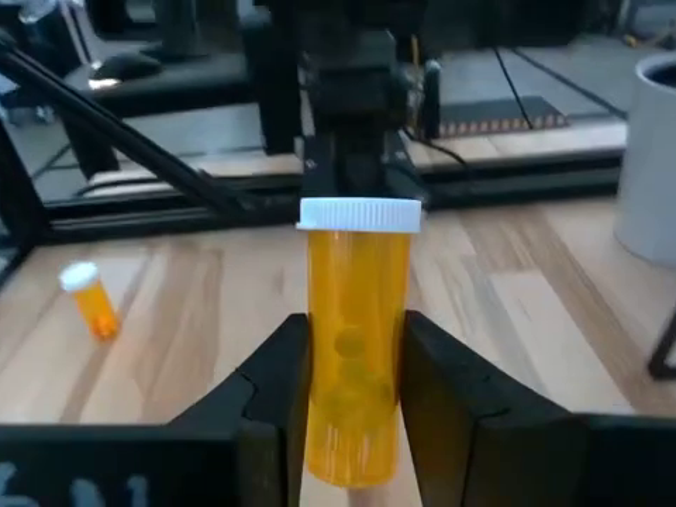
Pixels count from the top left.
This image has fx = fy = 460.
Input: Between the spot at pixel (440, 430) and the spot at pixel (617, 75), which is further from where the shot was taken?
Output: The spot at pixel (617, 75).
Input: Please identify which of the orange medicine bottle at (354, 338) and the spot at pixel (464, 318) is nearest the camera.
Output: The orange medicine bottle at (354, 338).
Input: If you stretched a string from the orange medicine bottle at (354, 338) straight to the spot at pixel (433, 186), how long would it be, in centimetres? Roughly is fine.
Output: 41 centimetres.
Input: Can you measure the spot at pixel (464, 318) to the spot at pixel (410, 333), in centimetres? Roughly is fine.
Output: 27 centimetres.
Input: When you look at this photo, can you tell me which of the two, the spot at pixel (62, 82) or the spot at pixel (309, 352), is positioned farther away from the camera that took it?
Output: The spot at pixel (62, 82).
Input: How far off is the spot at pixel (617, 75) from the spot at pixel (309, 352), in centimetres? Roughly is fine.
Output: 384 centimetres.
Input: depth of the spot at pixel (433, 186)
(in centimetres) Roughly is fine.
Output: 49 centimetres.
